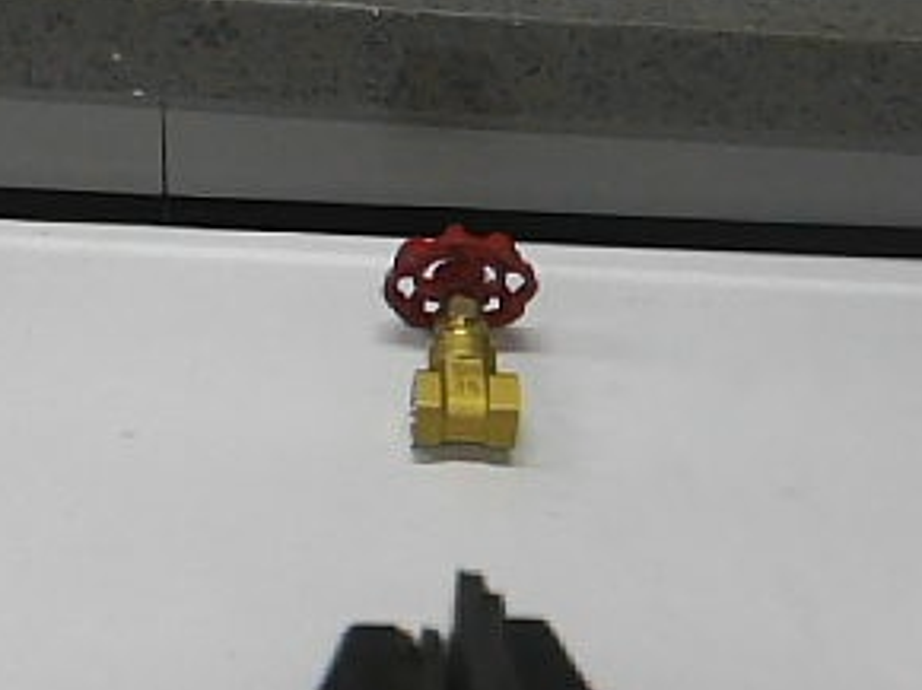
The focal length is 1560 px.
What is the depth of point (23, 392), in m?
0.511
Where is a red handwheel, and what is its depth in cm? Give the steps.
Location: (456, 262)
Endpoints: (389, 275), (535, 275)
Size in the image = 535 − 389 = 146 px
True size ≈ 5.0 cm
Depth = focal length × true size / size in the image = 1560 × 5.0 / 146 = 53.4 cm
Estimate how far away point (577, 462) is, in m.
0.504
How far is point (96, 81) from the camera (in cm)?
54.5
